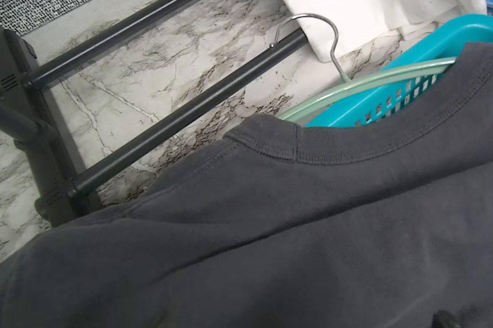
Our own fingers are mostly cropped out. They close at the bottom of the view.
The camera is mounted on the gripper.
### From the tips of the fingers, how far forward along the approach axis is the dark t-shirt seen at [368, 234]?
0.065 metres in the pointing direction.

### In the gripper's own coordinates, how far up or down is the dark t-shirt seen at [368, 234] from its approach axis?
It's 0.023 metres down in the gripper's frame.

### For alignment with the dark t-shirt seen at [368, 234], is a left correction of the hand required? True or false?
false

